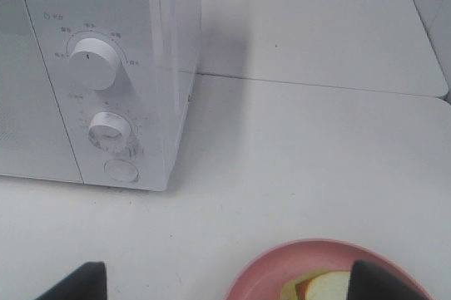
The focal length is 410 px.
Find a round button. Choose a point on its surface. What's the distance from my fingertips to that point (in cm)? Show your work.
Where the fingertips would meet: at (229, 291), depth ≈ 12.0 cm
Round button: at (94, 62), depth ≈ 32.0 cm
Ahead = object depth - fingertip depth = 32.0 - 12.0 = 20.0 cm
Right of the fingertips ≈ -10.3 cm
Down from the fingertips ≈ -12.4 cm
Total distance = √(ahead² + right² + down²) = √(20.0² + (-10.3)² + (-12.4)²) = 25.7 cm
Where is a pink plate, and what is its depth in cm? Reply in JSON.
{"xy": [251, 298], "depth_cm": 40.4}
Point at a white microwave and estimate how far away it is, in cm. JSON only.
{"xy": [77, 86], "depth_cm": 36.0}
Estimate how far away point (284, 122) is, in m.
0.576
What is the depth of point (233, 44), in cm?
69.0
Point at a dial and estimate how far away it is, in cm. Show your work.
Pixel: (109, 129)
Edge pixels: (91, 123), (128, 140)
Size in pixels = √((128 - 91)² + (140 - 123)²) = 41 px
Physical size ≈ 3.5 cm
Depth = focal length · physical size / size in pixels = 410 · 3.5 / 41 = 35.0 cm
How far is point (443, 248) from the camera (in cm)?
46.1
